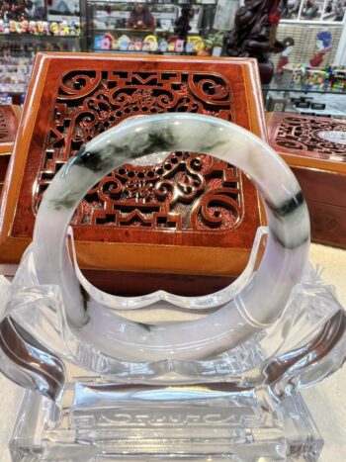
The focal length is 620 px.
object width the red carved wood panel seen at <138, 184>: 9.0 cm
depth reading for the red carved wood panel seen at <138, 184>: 25.3 cm
